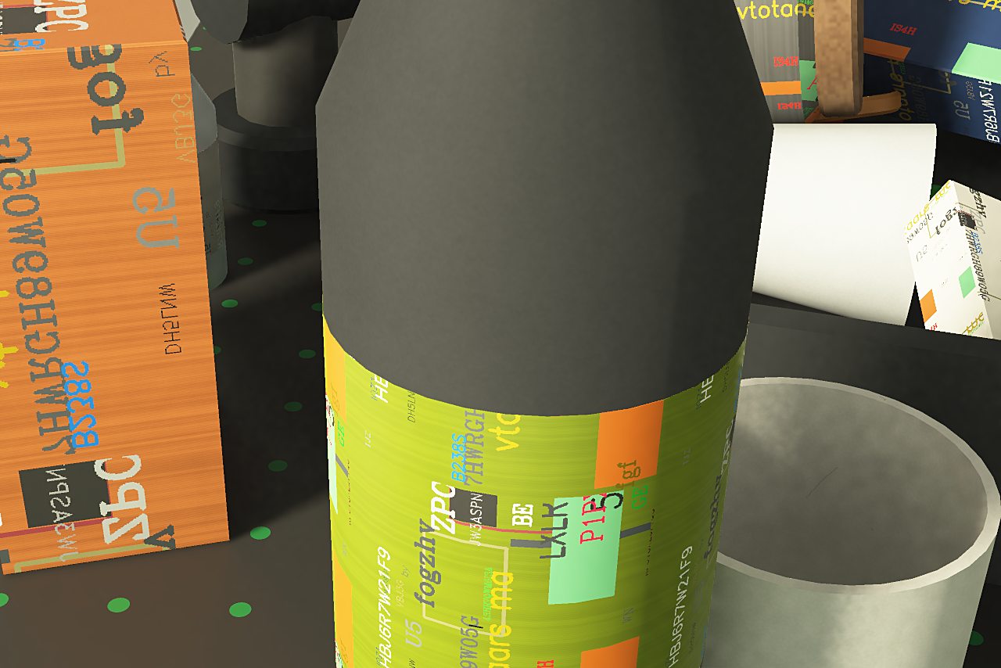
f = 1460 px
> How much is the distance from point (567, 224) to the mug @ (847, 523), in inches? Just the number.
8.2
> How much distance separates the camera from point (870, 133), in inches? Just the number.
20.5
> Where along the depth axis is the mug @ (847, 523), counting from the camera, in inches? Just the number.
15.4
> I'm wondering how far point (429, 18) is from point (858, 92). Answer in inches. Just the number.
13.7
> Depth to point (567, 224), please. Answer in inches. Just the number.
8.4
